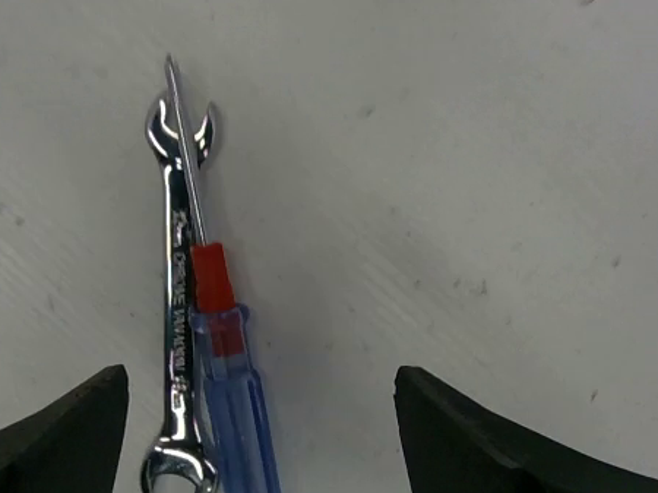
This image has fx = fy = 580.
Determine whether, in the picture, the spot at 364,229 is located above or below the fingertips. The spot at 364,229 appears above the fingertips in the picture.
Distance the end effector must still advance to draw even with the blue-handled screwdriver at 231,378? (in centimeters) The forward offset of the blue-handled screwdriver at 231,378 from the gripper's fingertips along the gripper's pointing direction is 2.7 centimeters.
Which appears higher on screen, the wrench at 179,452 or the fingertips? In the photo, the fingertips appear higher than the wrench at 179,452.
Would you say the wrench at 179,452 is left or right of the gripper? With respect to the fingers, the wrench at 179,452 is located on the left.
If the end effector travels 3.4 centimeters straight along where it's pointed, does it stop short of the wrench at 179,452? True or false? False.
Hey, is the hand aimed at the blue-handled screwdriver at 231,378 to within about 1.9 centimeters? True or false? False.
